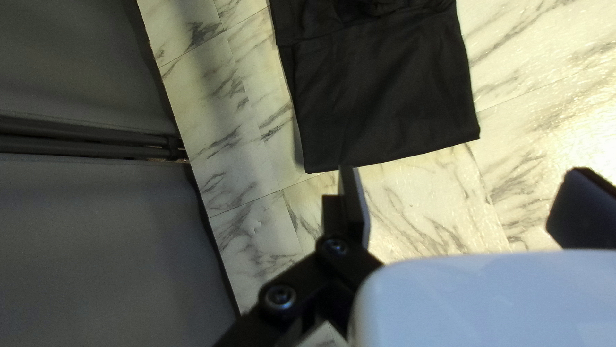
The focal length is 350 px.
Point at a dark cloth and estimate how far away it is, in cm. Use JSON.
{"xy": [373, 52], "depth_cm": 55.0}
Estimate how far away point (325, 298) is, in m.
0.099
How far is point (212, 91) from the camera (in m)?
0.644
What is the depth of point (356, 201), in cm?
11.6
